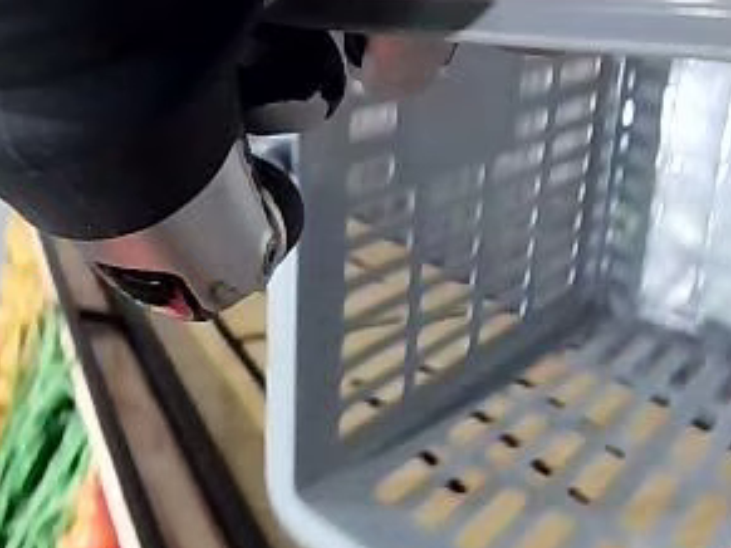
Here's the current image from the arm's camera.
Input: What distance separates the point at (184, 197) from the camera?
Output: approx. 83 mm
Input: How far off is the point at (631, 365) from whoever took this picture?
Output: approx. 353 mm
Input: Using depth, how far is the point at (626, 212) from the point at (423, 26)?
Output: approx. 308 mm
